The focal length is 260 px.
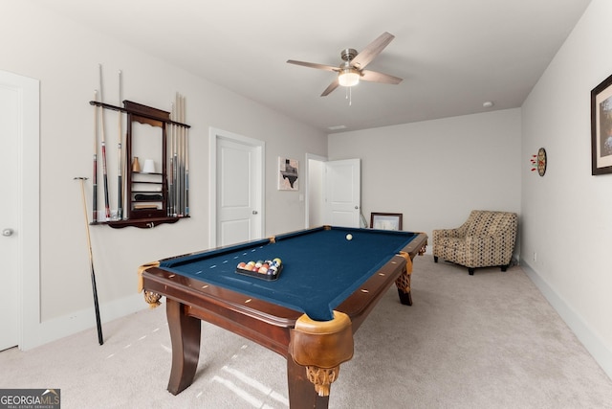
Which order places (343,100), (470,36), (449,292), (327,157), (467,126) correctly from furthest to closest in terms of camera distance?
(327,157), (467,126), (343,100), (449,292), (470,36)

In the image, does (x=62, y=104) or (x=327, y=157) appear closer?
(x=62, y=104)

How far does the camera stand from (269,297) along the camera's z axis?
1054mm

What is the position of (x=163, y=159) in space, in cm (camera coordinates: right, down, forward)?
(-151, -47, 270)

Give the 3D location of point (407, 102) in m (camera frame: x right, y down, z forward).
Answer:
(1.55, -1.54, 3.89)

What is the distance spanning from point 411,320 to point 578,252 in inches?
58.1

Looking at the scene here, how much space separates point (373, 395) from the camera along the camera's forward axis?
1432 mm

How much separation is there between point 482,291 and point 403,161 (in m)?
2.82

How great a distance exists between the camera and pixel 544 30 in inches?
86.3

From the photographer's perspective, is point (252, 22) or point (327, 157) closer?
point (252, 22)

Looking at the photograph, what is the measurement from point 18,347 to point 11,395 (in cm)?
62

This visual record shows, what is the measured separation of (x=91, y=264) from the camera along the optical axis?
2082 millimetres

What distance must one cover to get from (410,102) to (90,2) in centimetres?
373

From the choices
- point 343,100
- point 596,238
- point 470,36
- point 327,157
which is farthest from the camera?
point 327,157

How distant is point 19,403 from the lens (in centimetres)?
143

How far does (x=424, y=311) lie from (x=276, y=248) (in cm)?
158

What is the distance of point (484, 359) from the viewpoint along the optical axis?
1.74m

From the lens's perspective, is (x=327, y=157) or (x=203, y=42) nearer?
(x=203, y=42)

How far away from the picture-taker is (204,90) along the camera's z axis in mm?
3119

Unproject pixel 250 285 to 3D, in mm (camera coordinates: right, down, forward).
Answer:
(-264, 383, 1209)

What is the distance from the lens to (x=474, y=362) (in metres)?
1.71

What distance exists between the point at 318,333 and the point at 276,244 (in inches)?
58.5

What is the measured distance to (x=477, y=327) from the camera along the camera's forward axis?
2.18 meters
